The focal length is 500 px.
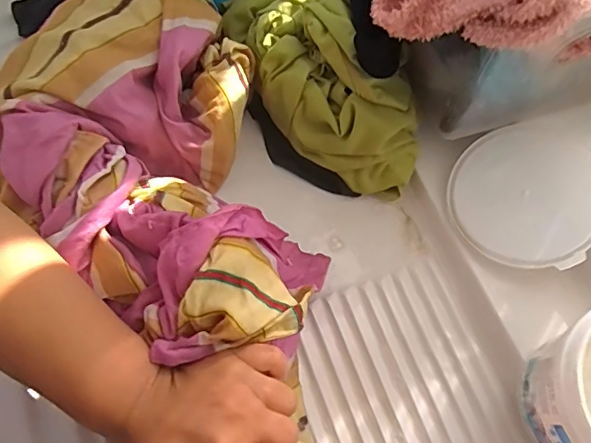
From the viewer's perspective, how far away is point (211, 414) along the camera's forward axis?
0.986ft

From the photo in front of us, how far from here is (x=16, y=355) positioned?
11.83 inches

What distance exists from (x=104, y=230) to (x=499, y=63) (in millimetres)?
304

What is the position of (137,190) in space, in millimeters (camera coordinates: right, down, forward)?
(-125, -24, 392)

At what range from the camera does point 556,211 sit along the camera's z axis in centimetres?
42.6

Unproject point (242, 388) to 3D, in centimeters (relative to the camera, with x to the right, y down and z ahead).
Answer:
(-3.3, 10.3, 31.1)

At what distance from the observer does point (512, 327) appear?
43.1 cm

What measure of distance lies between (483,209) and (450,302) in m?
0.088

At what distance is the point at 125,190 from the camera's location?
1.240 ft

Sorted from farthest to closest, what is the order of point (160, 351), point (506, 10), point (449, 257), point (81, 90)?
1. point (449, 257)
2. point (81, 90)
3. point (160, 351)
4. point (506, 10)

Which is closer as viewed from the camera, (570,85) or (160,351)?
(160,351)

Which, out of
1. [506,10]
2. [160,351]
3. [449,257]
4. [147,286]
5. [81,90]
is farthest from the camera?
[449,257]

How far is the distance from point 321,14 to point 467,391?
0.336 meters

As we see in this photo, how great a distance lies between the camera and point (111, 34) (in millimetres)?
430

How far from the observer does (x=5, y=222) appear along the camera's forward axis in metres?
0.311

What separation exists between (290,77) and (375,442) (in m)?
0.310

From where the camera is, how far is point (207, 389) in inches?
12.34

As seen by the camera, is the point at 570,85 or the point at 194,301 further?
the point at 570,85

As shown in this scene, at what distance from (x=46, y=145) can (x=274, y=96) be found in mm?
200

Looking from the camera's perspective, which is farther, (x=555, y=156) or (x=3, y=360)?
(x=555, y=156)

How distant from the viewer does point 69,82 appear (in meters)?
0.414

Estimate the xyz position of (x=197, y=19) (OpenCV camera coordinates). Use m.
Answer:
(-0.087, -0.180, 0.438)

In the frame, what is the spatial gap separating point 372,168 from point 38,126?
0.932 ft
